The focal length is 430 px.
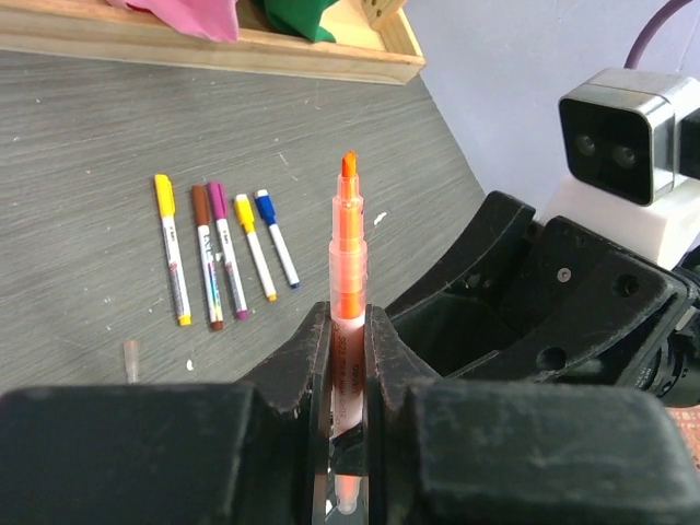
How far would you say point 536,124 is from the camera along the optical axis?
72.5 centimetres

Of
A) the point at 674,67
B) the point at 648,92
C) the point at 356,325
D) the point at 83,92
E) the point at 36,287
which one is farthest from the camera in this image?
the point at 674,67

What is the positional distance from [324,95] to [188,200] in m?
0.267

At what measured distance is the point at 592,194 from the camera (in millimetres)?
177

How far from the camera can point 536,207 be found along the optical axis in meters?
0.782

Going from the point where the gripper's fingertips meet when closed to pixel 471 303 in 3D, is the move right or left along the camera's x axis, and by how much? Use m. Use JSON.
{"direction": "right", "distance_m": 0.056}

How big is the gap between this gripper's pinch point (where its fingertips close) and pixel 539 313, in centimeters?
8.4

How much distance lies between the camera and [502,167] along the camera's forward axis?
31.09 inches

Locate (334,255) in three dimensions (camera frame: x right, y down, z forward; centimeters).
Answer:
(-0.4, -0.2, 11.0)

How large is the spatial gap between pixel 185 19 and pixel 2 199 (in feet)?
0.740

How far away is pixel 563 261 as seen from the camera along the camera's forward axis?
0.559 feet

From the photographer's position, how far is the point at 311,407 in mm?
83

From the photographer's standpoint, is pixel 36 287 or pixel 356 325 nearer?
pixel 356 325

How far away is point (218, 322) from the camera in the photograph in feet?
1.256

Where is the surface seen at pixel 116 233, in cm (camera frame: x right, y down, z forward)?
(-19.9, -2.6, 36.2)

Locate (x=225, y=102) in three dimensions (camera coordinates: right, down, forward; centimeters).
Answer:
(-13.9, -18.1, 47.7)

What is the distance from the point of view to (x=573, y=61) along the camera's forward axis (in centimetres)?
65.7

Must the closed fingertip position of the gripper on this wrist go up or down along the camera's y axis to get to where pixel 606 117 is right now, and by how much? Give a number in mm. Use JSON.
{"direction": "up", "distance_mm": 70}

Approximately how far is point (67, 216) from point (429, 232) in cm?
44.8

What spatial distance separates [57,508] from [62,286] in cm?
35.8

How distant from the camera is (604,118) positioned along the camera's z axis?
6.09 inches

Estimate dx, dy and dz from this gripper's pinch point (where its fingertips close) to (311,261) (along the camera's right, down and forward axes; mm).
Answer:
(-42, -19, 329)

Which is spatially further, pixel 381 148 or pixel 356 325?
pixel 381 148

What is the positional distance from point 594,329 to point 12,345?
355mm

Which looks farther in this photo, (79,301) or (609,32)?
(609,32)

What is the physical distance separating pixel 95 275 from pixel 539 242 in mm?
329

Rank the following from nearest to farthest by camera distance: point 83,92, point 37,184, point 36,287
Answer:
point 36,287, point 37,184, point 83,92
